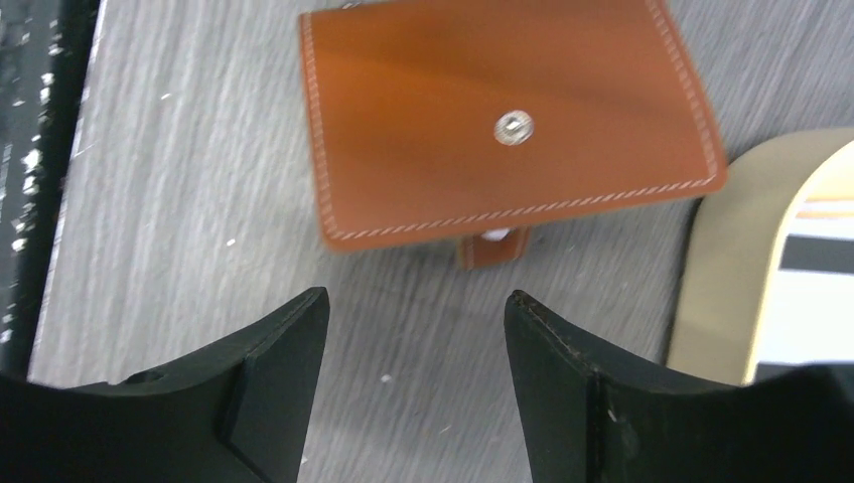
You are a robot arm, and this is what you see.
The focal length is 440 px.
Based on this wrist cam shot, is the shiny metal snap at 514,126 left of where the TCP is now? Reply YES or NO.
NO
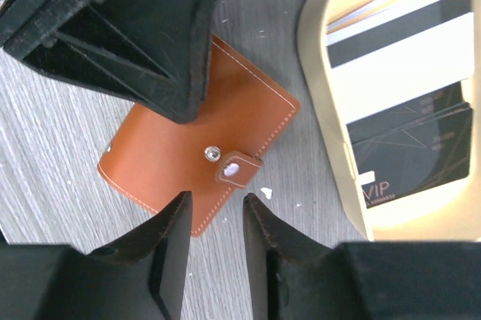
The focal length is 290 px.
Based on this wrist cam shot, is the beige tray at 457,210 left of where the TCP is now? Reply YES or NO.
NO
